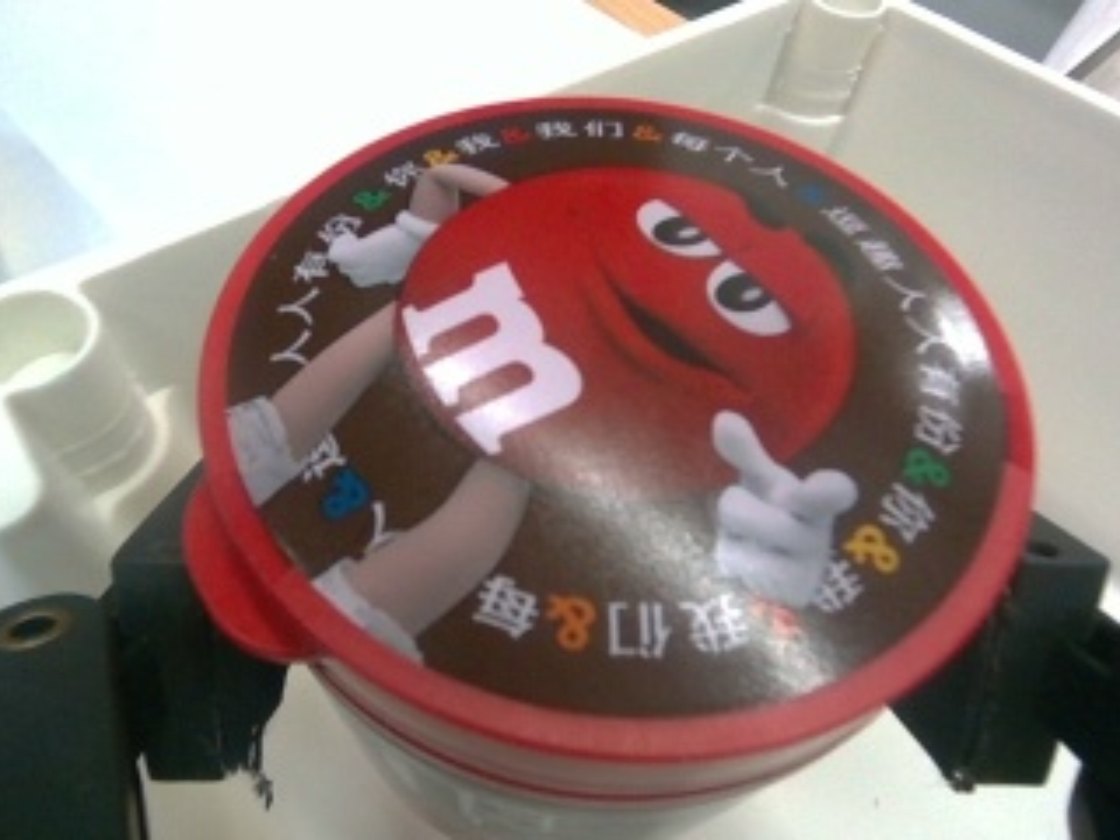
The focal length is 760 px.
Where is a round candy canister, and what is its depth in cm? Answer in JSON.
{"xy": [614, 498], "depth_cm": 6.1}
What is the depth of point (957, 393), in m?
0.068
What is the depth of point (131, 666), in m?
0.067
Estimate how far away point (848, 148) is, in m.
0.183
